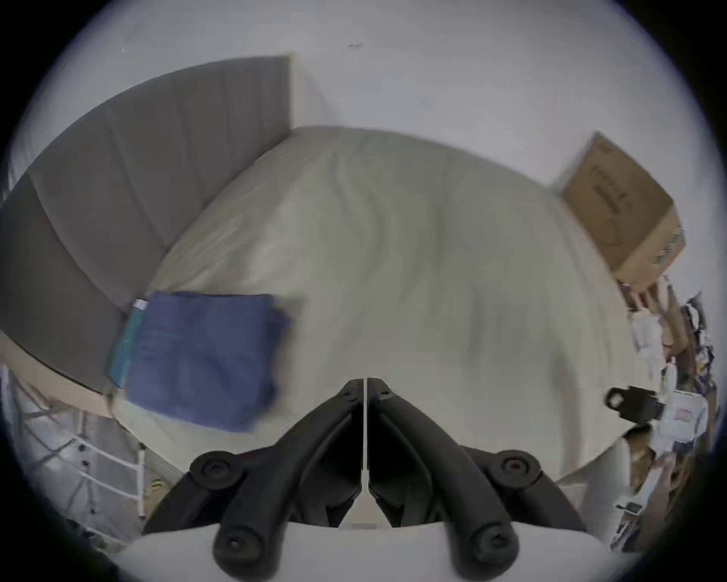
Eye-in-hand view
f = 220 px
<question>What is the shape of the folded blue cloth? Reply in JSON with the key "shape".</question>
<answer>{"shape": "roughly rectangular"}</answer>
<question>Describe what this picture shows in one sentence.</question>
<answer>A black two-fingered gripper is over a bed with a pale sheet, a padded grey headboard and a folded blue cloth, with a cardboard box and assorted clutter off to the right.</answer>
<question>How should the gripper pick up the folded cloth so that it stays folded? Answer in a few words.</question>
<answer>Pinch all the layers together, lift gently</answer>
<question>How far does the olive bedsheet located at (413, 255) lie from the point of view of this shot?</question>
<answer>Somewhere near 37.4 cm.</answer>
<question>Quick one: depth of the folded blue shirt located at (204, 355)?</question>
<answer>Maybe 22.0 cm.</answer>
